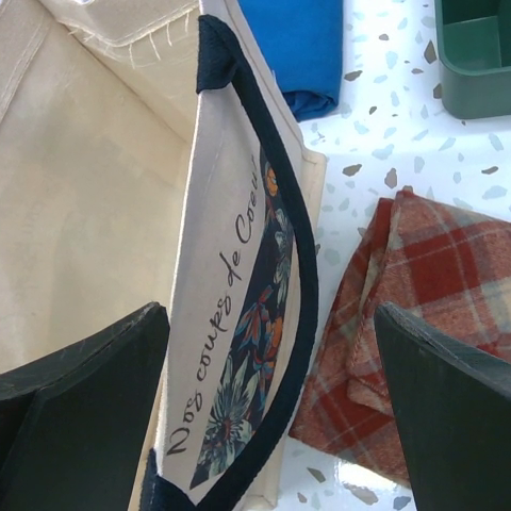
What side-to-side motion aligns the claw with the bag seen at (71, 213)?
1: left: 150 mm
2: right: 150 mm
1
